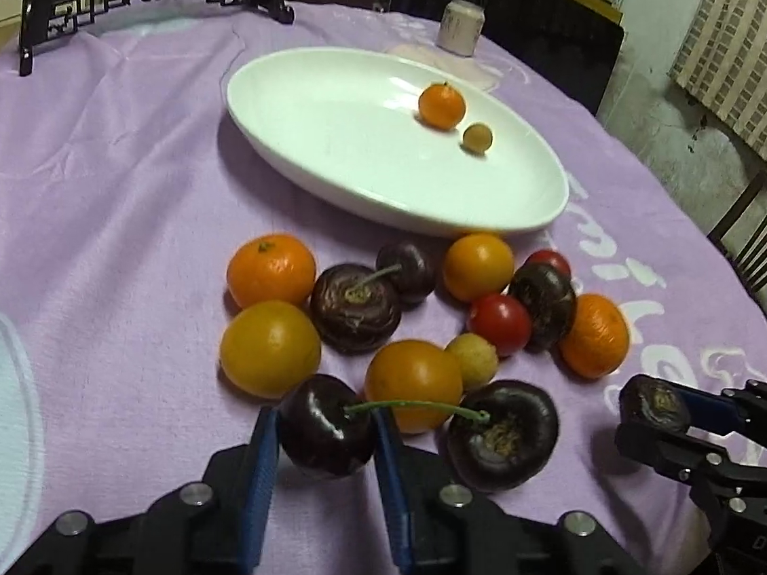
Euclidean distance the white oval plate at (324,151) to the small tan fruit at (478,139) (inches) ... 5.2
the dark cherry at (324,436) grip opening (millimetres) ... 26
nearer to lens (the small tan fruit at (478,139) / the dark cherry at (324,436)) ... dark cherry
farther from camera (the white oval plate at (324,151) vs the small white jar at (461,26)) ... small white jar
